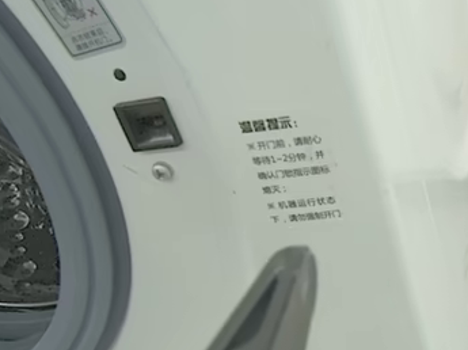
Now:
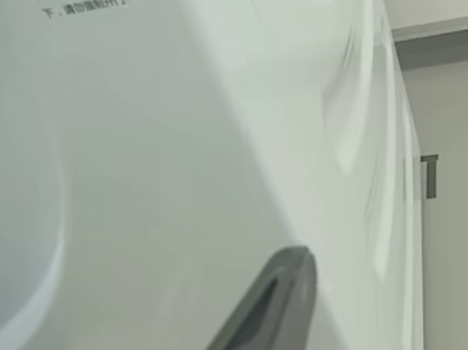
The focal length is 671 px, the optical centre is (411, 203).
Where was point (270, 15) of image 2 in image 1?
[436, 204]
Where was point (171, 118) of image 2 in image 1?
[357, 305]
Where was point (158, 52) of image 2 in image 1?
[358, 254]
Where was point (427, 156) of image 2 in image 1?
out of view
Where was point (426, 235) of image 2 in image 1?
out of view
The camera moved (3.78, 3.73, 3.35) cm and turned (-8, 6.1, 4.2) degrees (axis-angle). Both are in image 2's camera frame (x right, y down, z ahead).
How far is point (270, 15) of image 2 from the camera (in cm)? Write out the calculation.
In image 1: (436, 204)
Lens distortion: small
Without the rotation = (436, 204) rotated by (8, -6.1, -4.2) degrees = (361, 110)
Parallax in y = 110 - 15 = 95 px
Pixels from centre = 110 - 203 = -93 px
Depth = (focal length · move down - pixels from centre · move ahead) / parallax = (671 · 3.73 - (-93) · 3.35) / 95 = (2502.83 - (-311.55)) / 95 = 2814.38 / 95 = 29.6 cm
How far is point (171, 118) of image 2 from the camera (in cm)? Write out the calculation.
In image 1: (357, 305)
Lens distortion: small
Without the rotation = (357, 305) rotated by (8, -6.1, -4.2) degrees = (289, 218)
Parallax in x = 289 - 171 = 118 px
Pixels from centre = 289 - 411 = -122 px
Depth = (focal length · move right - pixels from centre · move ahead) / parallax = (671 · 3.78 - (-122) · 3.35) / 118 = (2536.38 - (-408.7)) / 118 = 2945.08 / 118 = 25.0 cm
